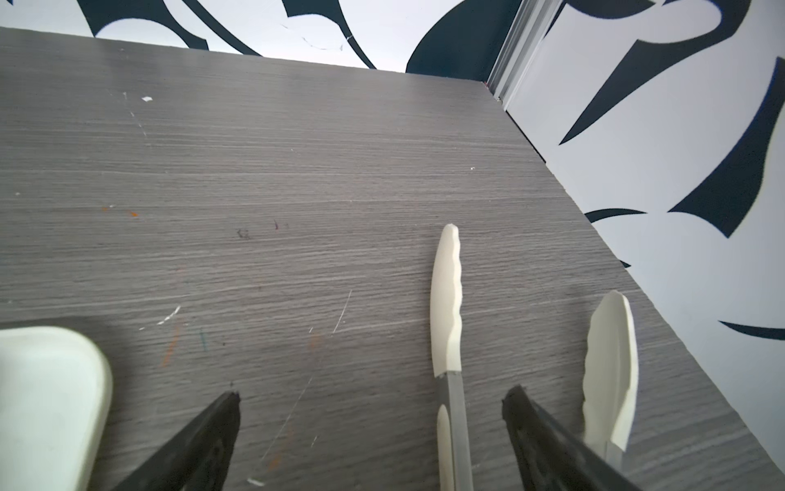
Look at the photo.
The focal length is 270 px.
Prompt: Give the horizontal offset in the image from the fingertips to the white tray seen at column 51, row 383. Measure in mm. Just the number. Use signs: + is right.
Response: -137

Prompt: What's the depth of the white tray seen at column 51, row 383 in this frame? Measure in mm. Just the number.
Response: 117

